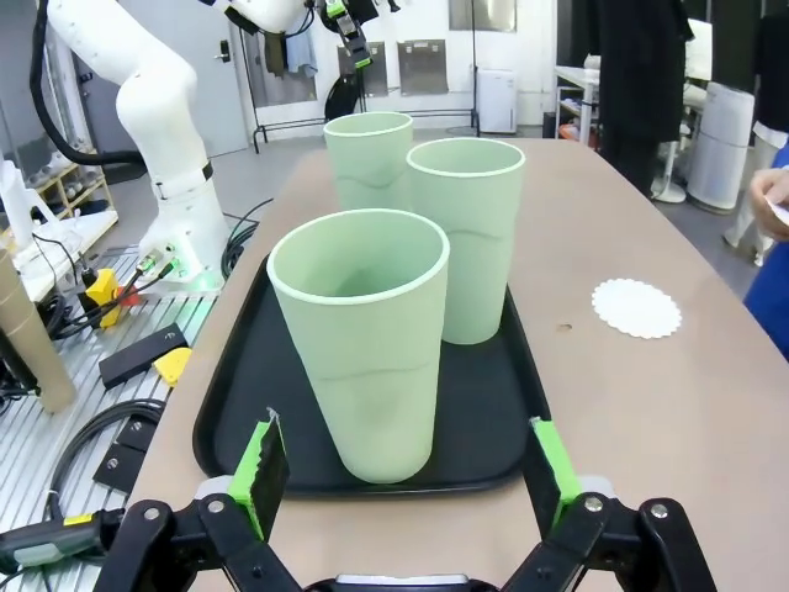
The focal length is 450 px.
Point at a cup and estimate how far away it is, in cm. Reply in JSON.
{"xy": [358, 276], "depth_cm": 26.2}
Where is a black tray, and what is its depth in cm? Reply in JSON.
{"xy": [491, 394], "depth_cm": 33.6}
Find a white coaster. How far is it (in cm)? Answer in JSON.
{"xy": [634, 307], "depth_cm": 41.0}
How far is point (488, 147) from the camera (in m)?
0.34
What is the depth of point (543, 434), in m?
0.12
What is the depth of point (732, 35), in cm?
247.2
